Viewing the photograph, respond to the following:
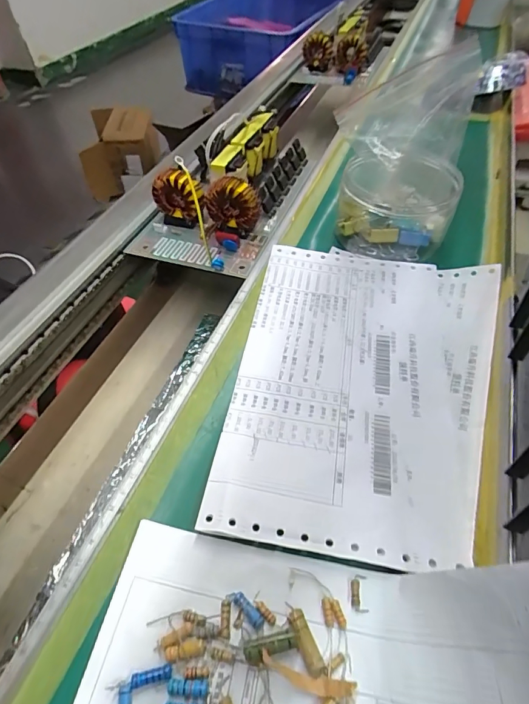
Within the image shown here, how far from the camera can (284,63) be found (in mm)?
712

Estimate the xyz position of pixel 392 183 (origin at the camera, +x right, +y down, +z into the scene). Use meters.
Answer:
(0.119, -0.156, 0.373)

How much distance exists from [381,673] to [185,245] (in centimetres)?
35.0

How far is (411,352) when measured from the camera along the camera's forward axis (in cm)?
28.6

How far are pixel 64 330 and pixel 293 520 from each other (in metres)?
0.25

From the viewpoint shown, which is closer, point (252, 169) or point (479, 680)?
point (479, 680)

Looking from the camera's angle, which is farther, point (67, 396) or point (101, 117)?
point (101, 117)

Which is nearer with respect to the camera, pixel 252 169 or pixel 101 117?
pixel 252 169

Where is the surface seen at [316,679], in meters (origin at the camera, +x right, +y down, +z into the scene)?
(0.022, 0.140, 0.172)

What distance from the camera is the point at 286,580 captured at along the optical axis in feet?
0.65

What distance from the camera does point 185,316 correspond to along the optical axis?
0.48 meters

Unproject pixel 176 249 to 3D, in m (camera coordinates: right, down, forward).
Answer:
(-0.084, -0.098, 0.387)

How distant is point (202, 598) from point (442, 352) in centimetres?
21.7

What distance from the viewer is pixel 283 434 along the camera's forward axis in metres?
0.25

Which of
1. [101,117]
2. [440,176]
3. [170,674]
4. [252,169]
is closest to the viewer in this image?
[170,674]

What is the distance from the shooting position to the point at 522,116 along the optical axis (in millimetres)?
519

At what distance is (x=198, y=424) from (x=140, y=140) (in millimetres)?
1732

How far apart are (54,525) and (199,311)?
0.26 meters

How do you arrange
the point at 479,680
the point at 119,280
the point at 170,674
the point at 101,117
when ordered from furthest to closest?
the point at 101,117
the point at 119,280
the point at 170,674
the point at 479,680

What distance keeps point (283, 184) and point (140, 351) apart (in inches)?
9.46

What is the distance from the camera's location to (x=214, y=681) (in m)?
0.18

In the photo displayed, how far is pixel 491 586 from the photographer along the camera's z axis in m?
0.16

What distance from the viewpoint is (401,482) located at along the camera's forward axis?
0.745 feet
